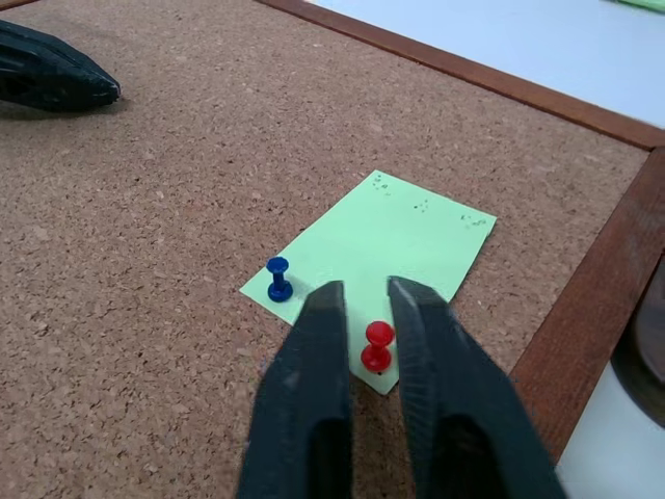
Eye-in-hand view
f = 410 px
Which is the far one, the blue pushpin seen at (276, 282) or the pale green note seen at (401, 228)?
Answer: pale green note
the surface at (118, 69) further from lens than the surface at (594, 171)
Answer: yes
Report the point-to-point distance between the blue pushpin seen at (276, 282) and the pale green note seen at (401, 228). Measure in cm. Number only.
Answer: 4.9
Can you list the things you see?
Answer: Cork board, green note, blue pushpin, red pushpin, gripper fingers.
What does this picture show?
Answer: My dark gripper fingers are over a cork board, close to a red pushpin on a pale green note that also has a blue pushpin in it.
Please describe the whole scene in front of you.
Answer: A cork board with a brown wooden frame lies on a white surface, and a pale green note is on it with one blue and one red pushpin. My two dark gripper fingers reach in from the bottom around the red pin. Another dark, pointed object is over the board at the upper left, and part of a dark rounded object shows at the right edge.
